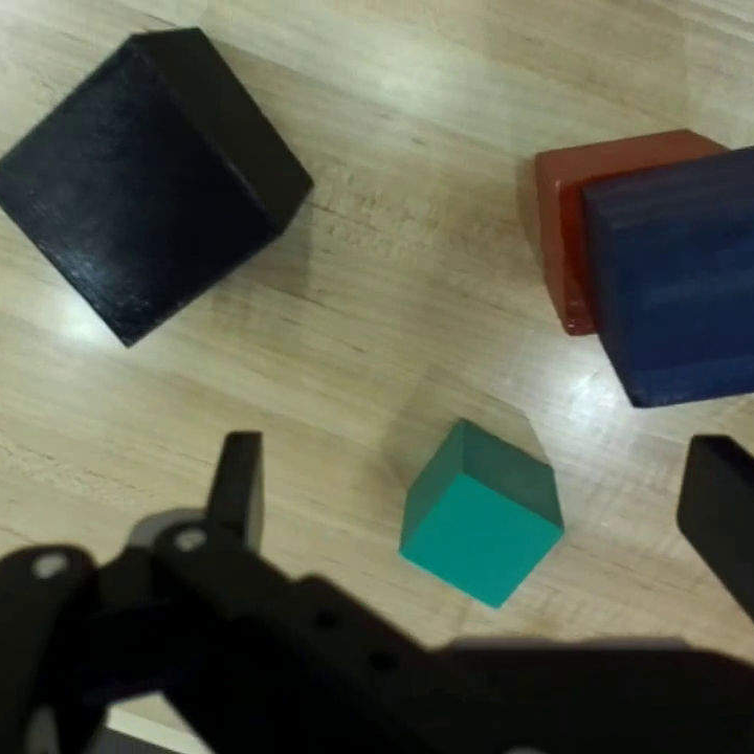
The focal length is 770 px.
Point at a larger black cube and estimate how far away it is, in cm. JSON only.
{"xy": [134, 198], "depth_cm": 21.9}
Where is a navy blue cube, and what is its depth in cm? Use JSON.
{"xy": [726, 278], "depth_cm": 18.0}
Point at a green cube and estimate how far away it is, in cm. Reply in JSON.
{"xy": [480, 538], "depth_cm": 28.0}
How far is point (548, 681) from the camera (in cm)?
8.8
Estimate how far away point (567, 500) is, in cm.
32.1
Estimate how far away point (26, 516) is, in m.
0.365
